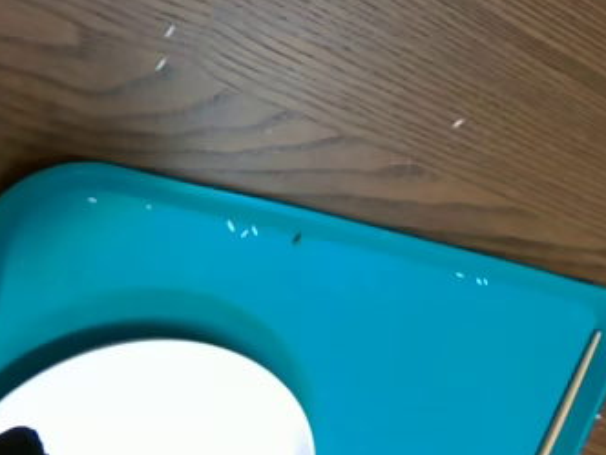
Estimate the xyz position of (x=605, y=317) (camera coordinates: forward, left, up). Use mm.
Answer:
(403, -213, -63)

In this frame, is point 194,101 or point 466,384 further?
point 466,384

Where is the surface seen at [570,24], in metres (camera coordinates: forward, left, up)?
(0.334, -0.153, 0.116)

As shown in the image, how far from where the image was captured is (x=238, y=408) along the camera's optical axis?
317mm

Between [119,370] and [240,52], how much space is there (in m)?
0.161

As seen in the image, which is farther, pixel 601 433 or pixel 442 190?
pixel 601 433

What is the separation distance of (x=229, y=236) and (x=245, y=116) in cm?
6.0

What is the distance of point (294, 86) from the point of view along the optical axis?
0.957ft

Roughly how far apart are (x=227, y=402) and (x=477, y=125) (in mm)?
206

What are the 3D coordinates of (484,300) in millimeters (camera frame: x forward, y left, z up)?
(368, -115, -46)

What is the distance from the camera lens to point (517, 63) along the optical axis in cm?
33.0

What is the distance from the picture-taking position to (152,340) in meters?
0.286

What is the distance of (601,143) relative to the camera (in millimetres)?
366

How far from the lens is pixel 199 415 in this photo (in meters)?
0.311

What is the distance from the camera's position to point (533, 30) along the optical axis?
0.328m

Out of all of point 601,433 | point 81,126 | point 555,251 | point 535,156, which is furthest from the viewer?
point 601,433

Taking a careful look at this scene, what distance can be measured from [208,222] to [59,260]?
0.070m

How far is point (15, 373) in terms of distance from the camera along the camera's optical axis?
280 millimetres

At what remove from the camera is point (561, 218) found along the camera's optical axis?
372mm

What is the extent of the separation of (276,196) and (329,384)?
0.119m

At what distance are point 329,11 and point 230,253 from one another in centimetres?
12.7

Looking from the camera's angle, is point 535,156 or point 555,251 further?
point 555,251

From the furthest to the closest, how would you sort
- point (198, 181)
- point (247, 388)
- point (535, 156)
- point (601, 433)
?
1. point (601, 433)
2. point (535, 156)
3. point (247, 388)
4. point (198, 181)
